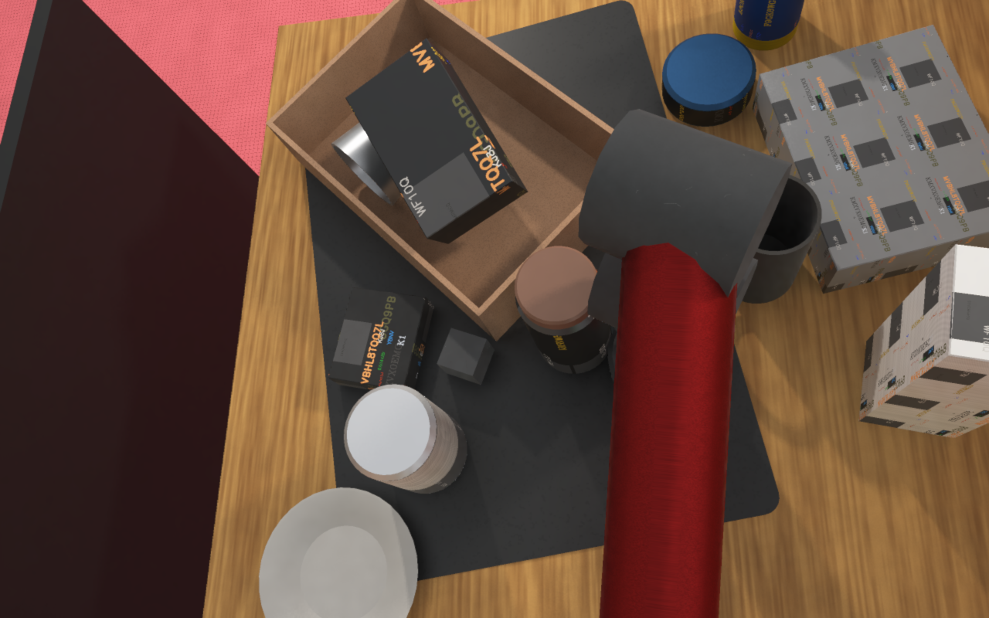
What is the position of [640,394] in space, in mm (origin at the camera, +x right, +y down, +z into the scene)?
(70, 41, 367)

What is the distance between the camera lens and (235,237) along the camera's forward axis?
116.0 cm

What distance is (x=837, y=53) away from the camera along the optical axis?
0.667 m

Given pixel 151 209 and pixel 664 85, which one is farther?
pixel 151 209

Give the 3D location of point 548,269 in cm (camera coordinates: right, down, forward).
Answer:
(4.0, -2.9, 55.9)

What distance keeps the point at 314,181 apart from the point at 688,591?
1.919ft

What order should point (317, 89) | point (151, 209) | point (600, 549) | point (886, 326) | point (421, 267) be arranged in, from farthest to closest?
point (151, 209), point (317, 89), point (421, 267), point (600, 549), point (886, 326)

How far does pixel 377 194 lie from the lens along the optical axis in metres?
0.770

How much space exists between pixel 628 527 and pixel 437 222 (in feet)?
1.131

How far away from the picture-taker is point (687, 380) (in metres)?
0.359

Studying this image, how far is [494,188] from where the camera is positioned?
24.69 inches

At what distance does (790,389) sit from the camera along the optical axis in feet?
2.095

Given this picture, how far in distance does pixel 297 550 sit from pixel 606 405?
29.8cm

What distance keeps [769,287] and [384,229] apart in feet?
1.088

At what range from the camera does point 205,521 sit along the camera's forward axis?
104.6 cm

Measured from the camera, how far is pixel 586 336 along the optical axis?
1.909 ft

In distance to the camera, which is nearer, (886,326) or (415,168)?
(886,326)
